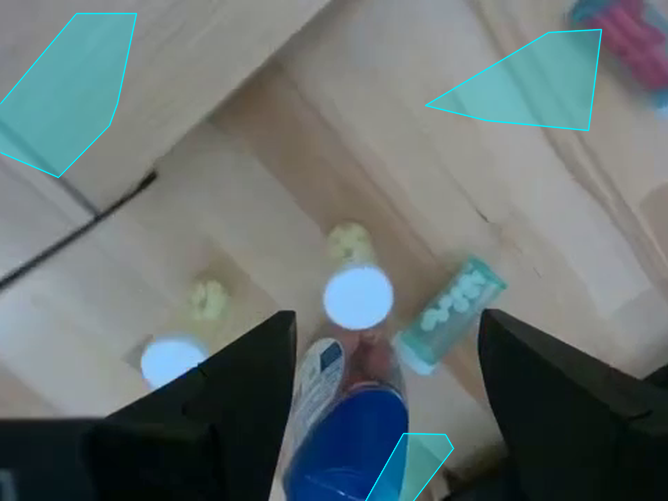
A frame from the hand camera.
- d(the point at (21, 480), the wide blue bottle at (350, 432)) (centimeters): 14.6
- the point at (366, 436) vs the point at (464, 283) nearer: point at (366, 436)
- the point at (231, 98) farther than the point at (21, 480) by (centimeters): 15.8
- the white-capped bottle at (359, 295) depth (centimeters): 17.0
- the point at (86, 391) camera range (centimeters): 26.0
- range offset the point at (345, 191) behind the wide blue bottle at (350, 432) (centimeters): 4.4
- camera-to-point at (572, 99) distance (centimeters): 20.2
